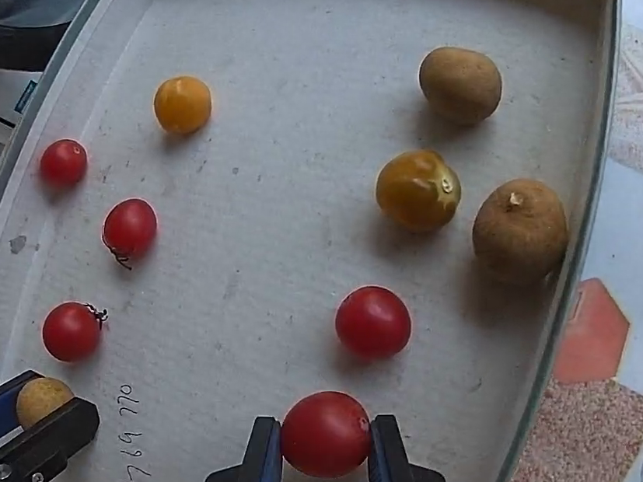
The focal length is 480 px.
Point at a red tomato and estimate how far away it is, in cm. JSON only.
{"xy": [326, 439], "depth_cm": 11.2}
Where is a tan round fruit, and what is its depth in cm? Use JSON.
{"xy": [521, 221], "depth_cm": 10.8}
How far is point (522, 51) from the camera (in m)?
0.135
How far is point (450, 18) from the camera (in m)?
0.144
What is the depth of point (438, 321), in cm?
13.5
